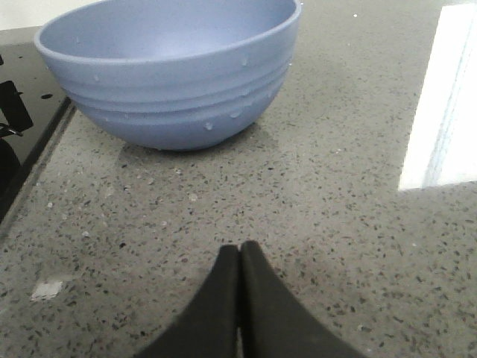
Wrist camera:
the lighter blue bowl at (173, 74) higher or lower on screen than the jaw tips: higher
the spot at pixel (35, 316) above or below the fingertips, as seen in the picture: below
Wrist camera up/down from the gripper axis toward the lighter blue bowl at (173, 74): up
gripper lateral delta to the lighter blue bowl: 2.9 centimeters left
